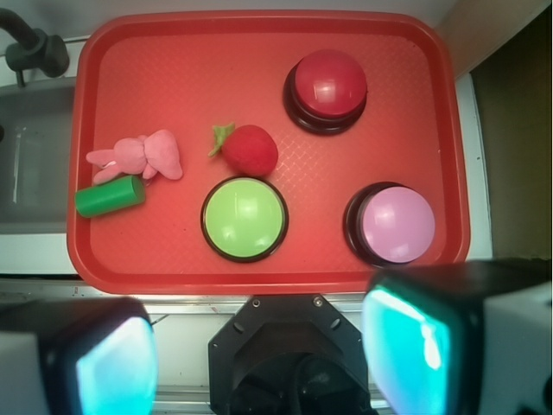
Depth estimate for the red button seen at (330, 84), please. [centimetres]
26.7cm
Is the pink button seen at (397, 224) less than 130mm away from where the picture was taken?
no
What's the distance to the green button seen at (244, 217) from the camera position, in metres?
0.262m
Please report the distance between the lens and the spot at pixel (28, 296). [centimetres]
28.5cm
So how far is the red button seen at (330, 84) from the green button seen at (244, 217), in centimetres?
15.0cm
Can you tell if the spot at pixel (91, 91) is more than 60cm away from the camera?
no
